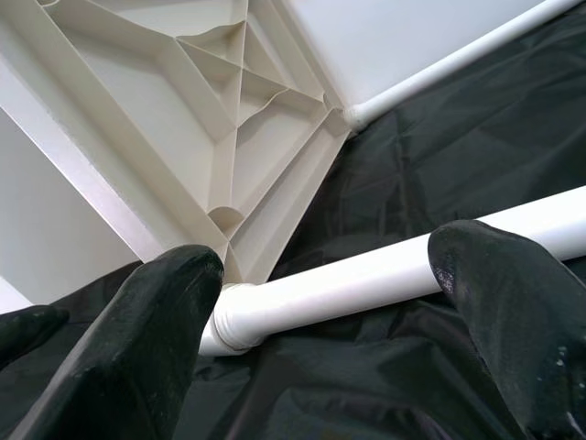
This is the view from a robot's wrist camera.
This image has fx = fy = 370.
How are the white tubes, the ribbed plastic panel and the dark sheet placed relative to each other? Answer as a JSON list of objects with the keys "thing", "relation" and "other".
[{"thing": "white tubes", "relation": "attached to", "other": "ribbed plastic panel"}, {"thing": "white tubes", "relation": "on", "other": "dark sheet"}]
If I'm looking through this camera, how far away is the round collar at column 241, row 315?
29.0 cm from the camera.
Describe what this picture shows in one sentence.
Two dark gripper fingers reach toward a white tube joined to the corner of an off-white plastic panel with moulded ribs, with a second white tube farther back.
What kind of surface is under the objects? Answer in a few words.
A wrinkled black sheet
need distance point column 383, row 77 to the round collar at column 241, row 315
Straight line: 56.1 cm.
